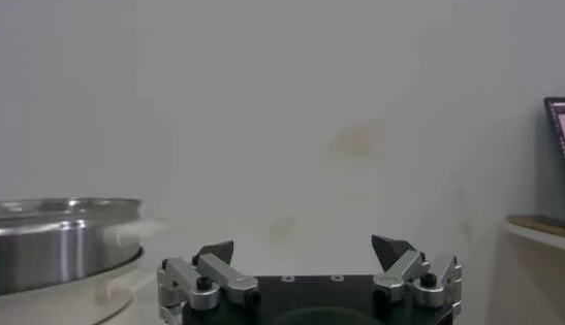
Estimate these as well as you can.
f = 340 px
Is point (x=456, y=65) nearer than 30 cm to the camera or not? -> no
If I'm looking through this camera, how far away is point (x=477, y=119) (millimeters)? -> Point (x=477, y=119) sits about 669 mm away.
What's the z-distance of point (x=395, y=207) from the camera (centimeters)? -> That's 67 cm.
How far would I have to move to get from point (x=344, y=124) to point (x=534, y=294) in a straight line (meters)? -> They're about 0.50 m apart.
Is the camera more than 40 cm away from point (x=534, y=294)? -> yes
